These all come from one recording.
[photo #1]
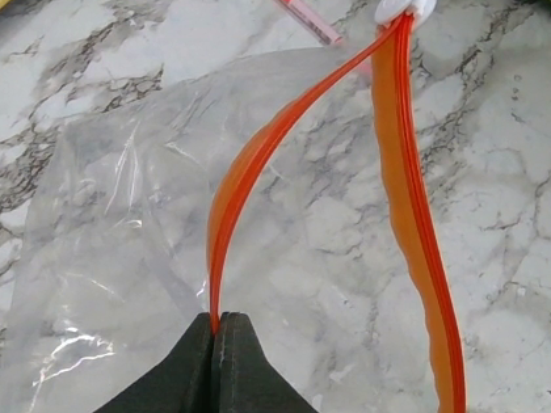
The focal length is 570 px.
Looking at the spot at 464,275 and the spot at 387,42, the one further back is the spot at 464,275.
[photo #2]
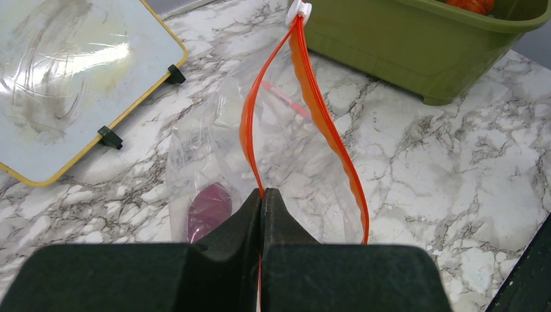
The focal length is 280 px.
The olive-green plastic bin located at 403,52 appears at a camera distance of 0.42 m.
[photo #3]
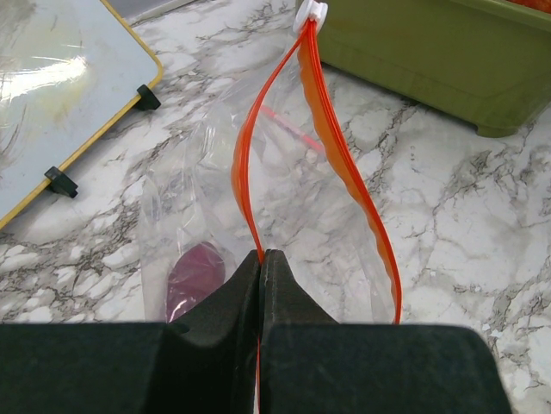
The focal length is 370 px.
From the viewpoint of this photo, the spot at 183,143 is 0.44 m away.
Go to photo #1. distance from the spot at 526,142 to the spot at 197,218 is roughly 0.24 m
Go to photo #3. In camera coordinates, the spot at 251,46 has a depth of 0.56 m.
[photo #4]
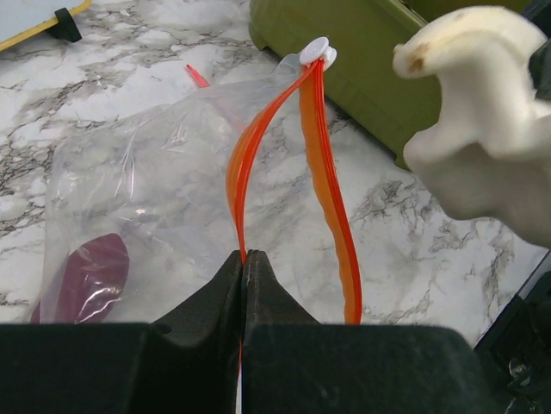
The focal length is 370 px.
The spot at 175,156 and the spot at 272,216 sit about 0.12 m from each other.
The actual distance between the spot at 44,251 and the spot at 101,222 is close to 0.05 m.
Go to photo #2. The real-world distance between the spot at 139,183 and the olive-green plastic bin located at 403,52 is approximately 0.43 m.
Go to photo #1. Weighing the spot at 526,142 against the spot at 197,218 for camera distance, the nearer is the spot at 197,218.
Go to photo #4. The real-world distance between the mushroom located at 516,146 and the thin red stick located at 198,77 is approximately 0.39 m.
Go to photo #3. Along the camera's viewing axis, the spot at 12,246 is 0.38 m out.
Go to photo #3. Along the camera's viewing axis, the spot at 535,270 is 0.38 m out.
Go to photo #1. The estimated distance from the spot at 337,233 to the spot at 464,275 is 0.08 m.
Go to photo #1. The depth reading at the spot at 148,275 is 0.34 m.
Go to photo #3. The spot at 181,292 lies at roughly 0.34 m from the camera.
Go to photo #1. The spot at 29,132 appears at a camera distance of 0.38 m.
